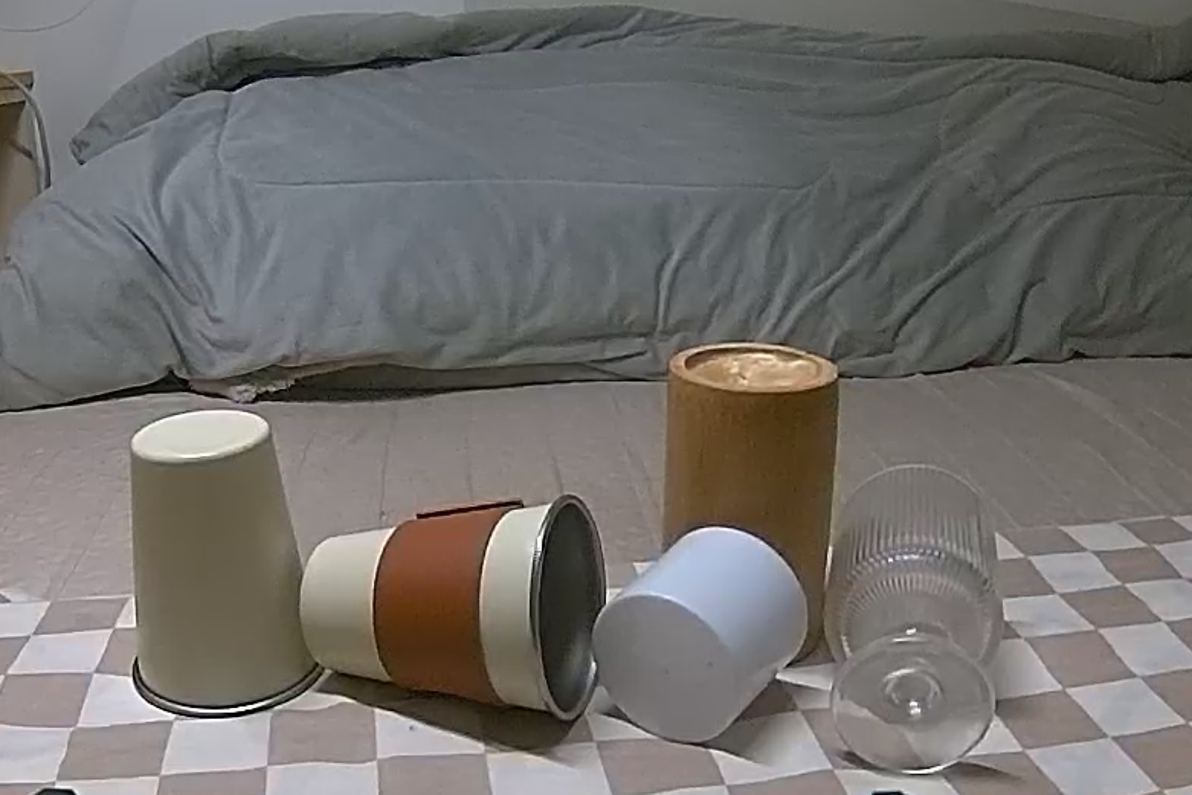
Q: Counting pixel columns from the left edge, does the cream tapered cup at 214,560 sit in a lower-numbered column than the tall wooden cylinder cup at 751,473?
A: yes
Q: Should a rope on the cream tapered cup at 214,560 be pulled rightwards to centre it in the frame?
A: yes
